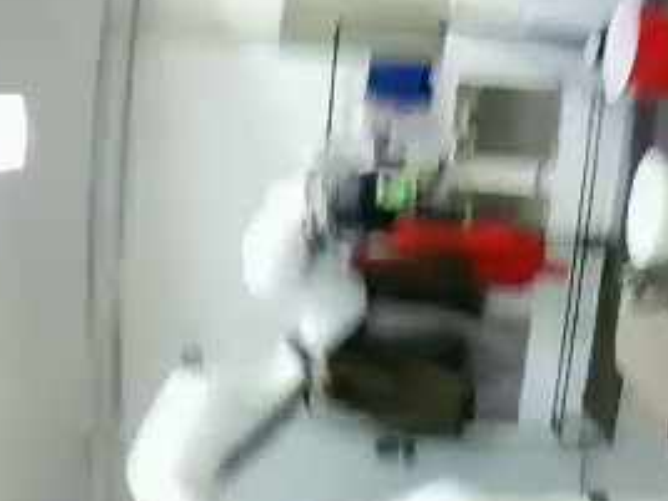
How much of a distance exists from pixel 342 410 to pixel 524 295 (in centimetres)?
98.9

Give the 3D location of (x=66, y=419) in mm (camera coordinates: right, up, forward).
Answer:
(-1128, -678, 3622)

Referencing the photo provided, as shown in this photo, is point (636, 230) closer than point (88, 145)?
Yes

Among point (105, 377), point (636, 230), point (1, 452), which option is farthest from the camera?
point (105, 377)

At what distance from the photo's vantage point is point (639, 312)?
3.570 ft

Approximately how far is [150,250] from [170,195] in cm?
27.7

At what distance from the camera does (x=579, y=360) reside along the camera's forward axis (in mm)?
4037

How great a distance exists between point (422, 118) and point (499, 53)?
1.448 feet

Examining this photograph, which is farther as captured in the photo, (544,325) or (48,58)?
(544,325)

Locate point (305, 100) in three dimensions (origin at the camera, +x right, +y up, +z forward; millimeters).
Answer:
(-134, 663, 3980)

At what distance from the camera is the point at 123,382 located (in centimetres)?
433.2

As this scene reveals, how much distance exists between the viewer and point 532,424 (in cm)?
415.1

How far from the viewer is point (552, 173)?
3.917m

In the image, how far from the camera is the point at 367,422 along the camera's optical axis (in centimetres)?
410.6

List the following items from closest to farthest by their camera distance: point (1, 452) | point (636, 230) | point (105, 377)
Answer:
point (636, 230)
point (1, 452)
point (105, 377)

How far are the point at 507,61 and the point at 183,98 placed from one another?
144.2cm

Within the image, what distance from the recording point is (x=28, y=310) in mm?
3339

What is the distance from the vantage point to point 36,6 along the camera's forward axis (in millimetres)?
3015

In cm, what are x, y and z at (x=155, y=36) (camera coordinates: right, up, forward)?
(-81.2, 97.0, 397.2)

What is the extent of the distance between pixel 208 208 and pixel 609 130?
1830mm

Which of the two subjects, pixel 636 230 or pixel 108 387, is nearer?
pixel 636 230

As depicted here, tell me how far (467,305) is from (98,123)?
176.1 centimetres

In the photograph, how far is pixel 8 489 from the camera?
126.80 inches
